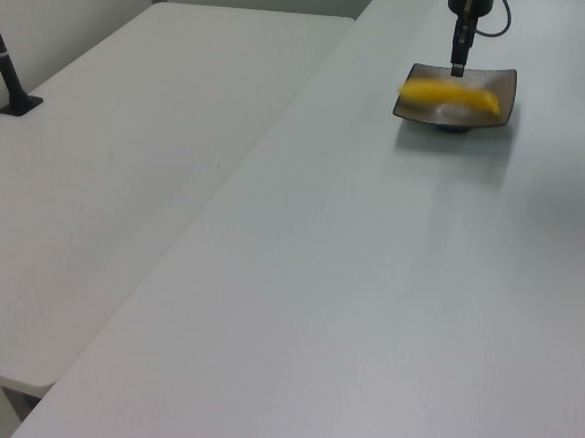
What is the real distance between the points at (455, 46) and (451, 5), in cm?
6.8
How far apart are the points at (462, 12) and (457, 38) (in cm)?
4.3
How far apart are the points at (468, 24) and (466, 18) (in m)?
0.011
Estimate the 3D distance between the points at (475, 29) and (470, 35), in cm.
1.2
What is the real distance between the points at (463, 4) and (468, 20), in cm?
3.0
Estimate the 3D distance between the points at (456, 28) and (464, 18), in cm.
3.7
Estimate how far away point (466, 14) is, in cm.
115.4
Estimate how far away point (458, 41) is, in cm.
116.1
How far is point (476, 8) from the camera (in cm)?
114.4
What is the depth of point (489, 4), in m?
1.151
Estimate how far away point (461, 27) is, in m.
1.170
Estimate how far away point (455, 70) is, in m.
1.241
